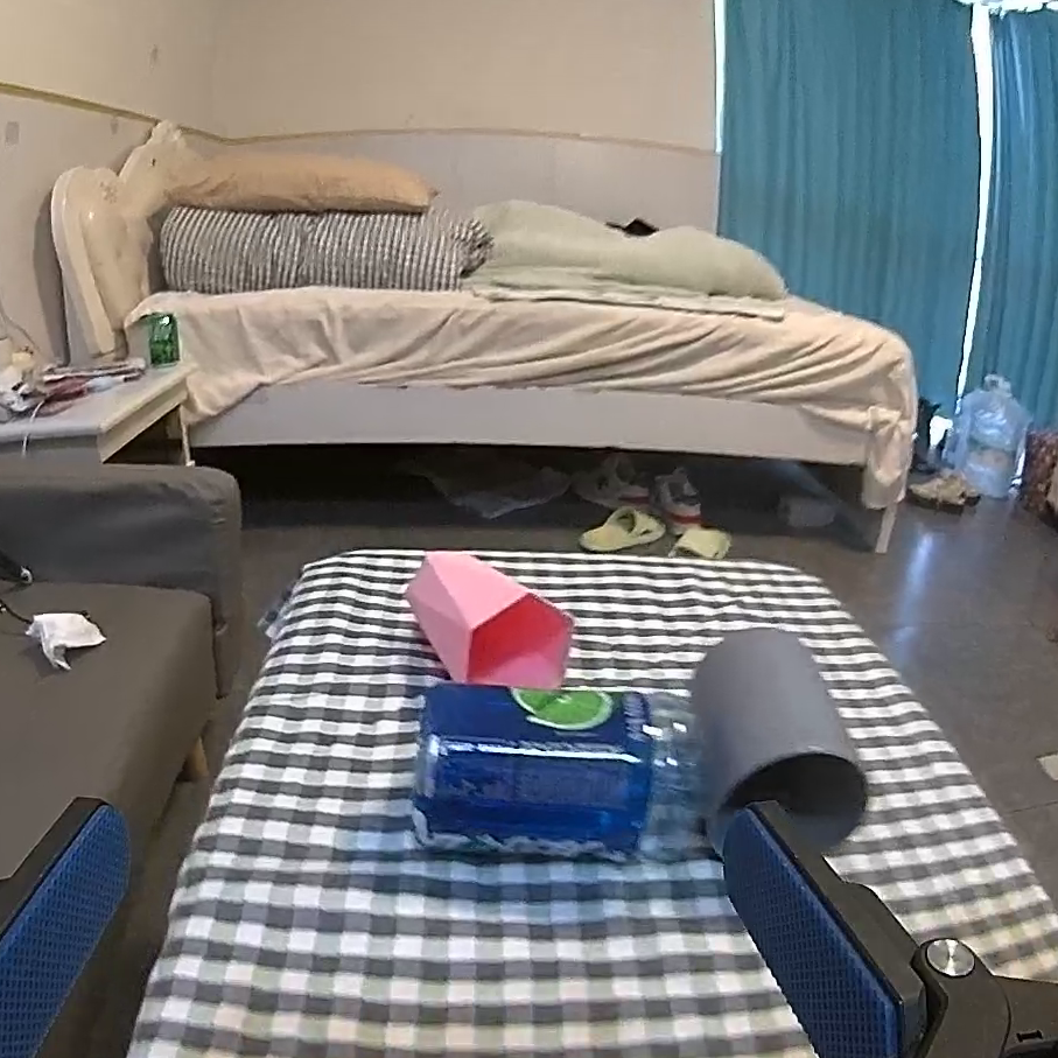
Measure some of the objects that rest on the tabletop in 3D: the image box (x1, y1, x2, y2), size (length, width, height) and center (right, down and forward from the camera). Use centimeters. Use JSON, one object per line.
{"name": "blue plastic bottle", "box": [413, 684, 699, 859], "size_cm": [11.8, 4.4, 6.5], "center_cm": [1.8, 10.5, 27.0]}

